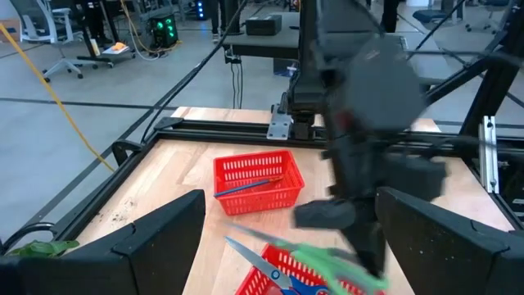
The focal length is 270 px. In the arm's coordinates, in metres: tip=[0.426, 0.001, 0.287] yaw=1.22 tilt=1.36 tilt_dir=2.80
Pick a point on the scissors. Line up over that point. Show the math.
Scissors: pixel (277, 275)
Where the gripper would land: below the picture
Offset right in the picture ≈ 0.002 m
Offset up in the picture ≈ 0.114 m
Picture right, in the arm's axes = (cos(yaw), sin(yaw)) = (cos(1.22), sin(1.22)) = (0.344, 0.939)
Picture up, in the arm's axes = (-sin(yaw), cos(yaw)) = (-0.939, 0.344)
Move = offset right · picture right + offset up · picture up = 0.002 · (0.344, 0.939) + 0.114 · (-0.939, 0.344) = (-0.106, 0.041) m
Target = tip + move = (0.426, 0.001) + (-0.106, 0.041) = (0.320, 0.042) m
Distance to move = √((-0.106)² + 0.041²) = 0.114 m
Already lined up (within 0.02 m)? 0.114 ≥ 0.02, so no
